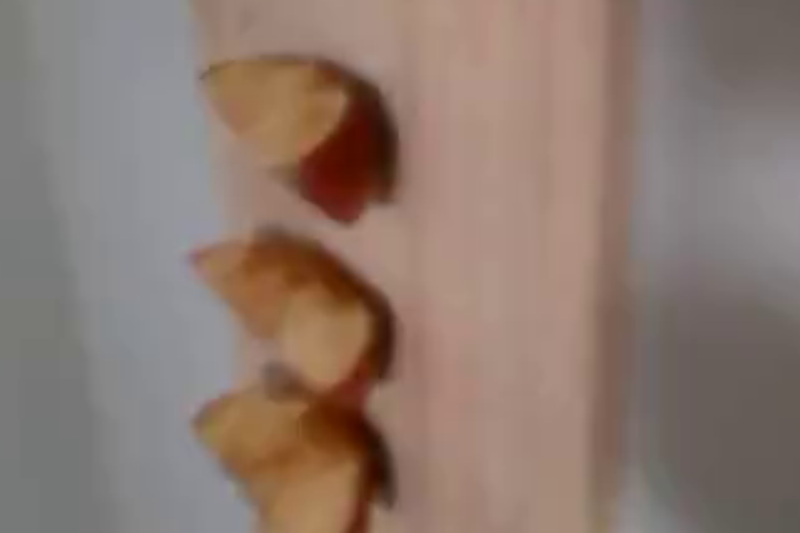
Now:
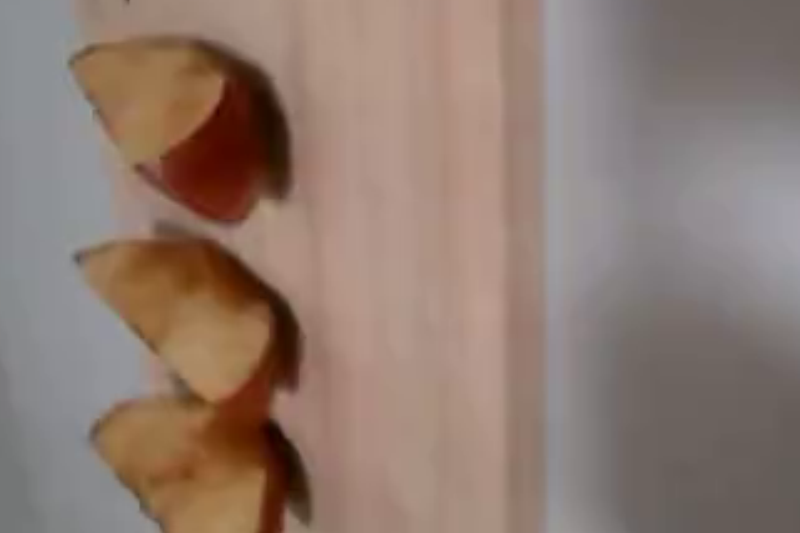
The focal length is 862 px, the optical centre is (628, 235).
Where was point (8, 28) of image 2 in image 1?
[122, 49]
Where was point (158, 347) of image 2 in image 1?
[271, 339]
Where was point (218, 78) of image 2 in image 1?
[339, 93]
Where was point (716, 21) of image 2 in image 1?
out of view
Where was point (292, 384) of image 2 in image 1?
[387, 377]
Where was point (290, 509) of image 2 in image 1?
[377, 495]
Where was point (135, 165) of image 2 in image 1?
[272, 167]
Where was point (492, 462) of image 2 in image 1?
[576, 445]
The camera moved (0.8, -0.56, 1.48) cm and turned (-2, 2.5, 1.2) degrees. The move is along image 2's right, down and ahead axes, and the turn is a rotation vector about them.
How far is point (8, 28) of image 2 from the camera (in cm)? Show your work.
In image 1: (122, 49)
Lens distortion: small
Without the rotation = (122, 49) rotated by (2, -2.5, -1.2) degrees = (61, 23)
Disparity in x = 61 - 8 = 53 px
Pixels from centre = 61 - 628 = -567 px
Depth = (focal length * move right - pixels from centre * move ahead) / disparity = (862 * 0.8 - (-567) * 1.48) / 53 = (689.6 - (-839.16)) / 53 = 1528.76 / 53 = 28.8 cm
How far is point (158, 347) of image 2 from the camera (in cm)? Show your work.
In image 1: (271, 339)
Lens distortion: small
Without the rotation = (271, 339) rotated by (2, -2.5, -1.2) degrees = (230, 318)
Disparity in x = 230 - 158 = 72 px
Pixels from centre = 230 - 628 = -398 px
Depth = (focal length * move right - pixels from centre * move ahead) / disparity = (862 * 0.8 - (-398) * 1.48) / 72 = (689.6 - (-589.04)) / 72 = 1278.64 / 72 = 17.8 cm
